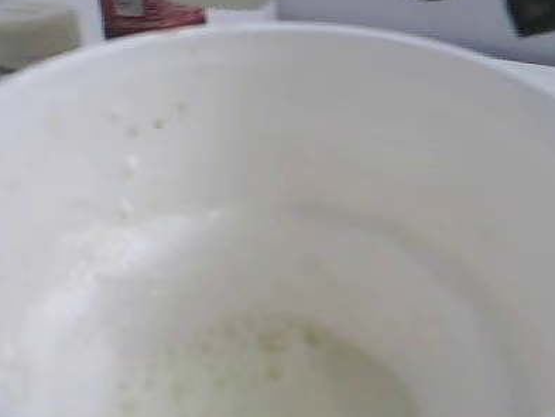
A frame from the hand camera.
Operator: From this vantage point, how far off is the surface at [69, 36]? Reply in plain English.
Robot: The surface at [69, 36] appears at a camera distance of 9.5 inches.
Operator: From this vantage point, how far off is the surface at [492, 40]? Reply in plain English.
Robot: The surface at [492, 40] appears at a camera distance of 26.0 inches.
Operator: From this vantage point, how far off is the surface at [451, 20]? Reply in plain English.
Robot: The surface at [451, 20] appears at a camera distance of 26.5 inches.
